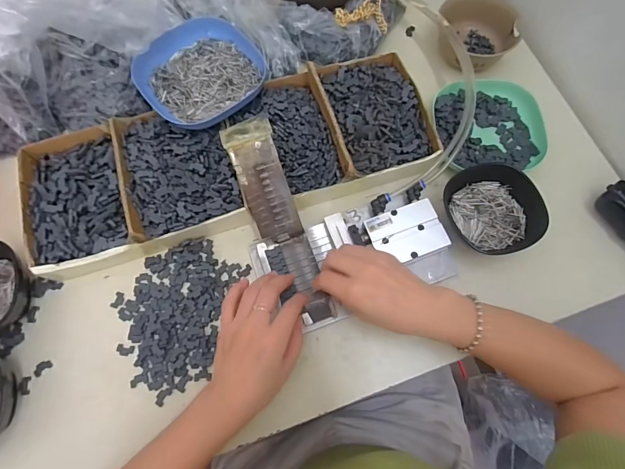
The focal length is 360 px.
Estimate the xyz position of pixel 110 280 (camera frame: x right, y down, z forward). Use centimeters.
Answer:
(-23.4, 5.3, 43.8)

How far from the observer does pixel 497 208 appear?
42.2 cm

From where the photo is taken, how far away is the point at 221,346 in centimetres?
34.7

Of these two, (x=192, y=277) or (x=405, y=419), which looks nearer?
(x=192, y=277)

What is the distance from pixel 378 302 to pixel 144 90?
0.367m

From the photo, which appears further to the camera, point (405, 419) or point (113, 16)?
point (405, 419)

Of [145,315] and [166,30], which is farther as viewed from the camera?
[166,30]

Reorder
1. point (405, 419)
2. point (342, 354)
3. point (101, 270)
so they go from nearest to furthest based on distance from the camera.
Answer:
1. point (342, 354)
2. point (101, 270)
3. point (405, 419)

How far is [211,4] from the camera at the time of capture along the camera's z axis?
49.1 centimetres

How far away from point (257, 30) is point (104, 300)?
0.381 metres

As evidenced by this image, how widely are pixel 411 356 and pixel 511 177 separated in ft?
0.791

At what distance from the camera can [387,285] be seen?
325mm

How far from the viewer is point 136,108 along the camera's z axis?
470 millimetres

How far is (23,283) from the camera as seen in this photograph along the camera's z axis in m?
0.397

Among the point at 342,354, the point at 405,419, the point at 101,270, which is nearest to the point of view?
the point at 342,354

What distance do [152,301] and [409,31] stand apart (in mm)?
520

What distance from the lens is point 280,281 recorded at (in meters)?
0.372

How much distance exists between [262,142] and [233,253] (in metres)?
0.136

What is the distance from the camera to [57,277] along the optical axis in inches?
17.13

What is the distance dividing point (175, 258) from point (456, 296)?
1.035 ft

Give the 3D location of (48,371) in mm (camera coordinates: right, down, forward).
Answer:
(-284, 148, 410)

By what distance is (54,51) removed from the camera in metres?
0.470

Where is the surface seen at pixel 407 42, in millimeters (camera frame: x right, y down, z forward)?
(143, -286, 533)
